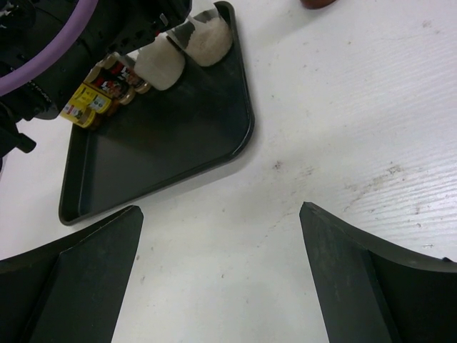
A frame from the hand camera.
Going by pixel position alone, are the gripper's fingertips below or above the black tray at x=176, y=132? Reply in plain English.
The gripper's fingertips appear below the black tray at x=176, y=132 in the photo.
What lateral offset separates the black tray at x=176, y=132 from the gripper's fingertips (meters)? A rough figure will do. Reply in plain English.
For the fingers to line up with the black tray at x=176, y=132, the hand should shift 0.06 meters to the left.
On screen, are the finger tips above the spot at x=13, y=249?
Yes.
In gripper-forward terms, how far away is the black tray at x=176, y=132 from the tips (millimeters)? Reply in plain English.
Counting only the direction the gripper points, the black tray at x=176, y=132 is ahead of the jaw tips by 197 millimeters.
